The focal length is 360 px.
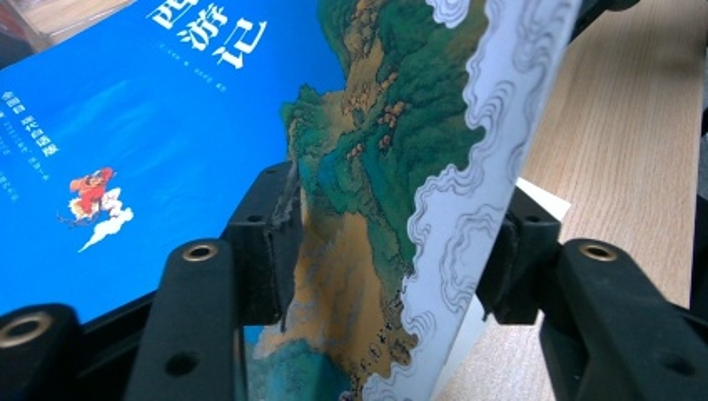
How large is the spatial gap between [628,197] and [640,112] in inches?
2.33

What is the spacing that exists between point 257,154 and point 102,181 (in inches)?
2.37

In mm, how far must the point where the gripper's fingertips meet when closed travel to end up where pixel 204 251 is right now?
58

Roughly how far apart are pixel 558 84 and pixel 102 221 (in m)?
0.230

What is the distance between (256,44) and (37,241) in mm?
121

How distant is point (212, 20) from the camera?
0.184 metres

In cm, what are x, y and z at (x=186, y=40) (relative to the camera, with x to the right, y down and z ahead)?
(-8.2, -7.9, 17.7)

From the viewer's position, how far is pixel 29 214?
0.436ft

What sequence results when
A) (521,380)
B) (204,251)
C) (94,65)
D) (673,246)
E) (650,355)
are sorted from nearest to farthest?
(650,355)
(204,251)
(521,380)
(673,246)
(94,65)

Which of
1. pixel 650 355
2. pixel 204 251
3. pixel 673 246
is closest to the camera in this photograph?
pixel 650 355

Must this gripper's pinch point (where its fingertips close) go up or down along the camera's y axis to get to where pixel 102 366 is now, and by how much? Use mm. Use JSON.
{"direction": "down", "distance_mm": 21}

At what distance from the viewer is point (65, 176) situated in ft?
0.459

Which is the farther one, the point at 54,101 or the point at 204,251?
the point at 54,101

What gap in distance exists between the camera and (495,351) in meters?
0.129

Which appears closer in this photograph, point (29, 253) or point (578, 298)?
point (578, 298)

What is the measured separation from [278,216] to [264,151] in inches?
2.77

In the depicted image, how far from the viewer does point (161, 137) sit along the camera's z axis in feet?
0.481

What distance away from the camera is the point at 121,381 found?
0.203ft

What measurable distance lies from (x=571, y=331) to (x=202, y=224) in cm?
11.1

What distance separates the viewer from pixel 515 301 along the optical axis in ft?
0.249

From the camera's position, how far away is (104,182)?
137mm

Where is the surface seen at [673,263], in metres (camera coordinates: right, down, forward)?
(0.128, 0.025, 0.143)

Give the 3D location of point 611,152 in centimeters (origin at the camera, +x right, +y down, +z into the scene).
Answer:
(12.6, -2.3, 17.4)

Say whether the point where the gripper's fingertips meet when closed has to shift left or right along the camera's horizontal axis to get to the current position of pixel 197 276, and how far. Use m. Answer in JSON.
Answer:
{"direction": "left", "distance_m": 0.037}

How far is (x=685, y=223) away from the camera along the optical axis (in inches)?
6.00

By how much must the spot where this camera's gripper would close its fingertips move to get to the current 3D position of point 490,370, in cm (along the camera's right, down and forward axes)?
(3.8, 5.3, 1.4)
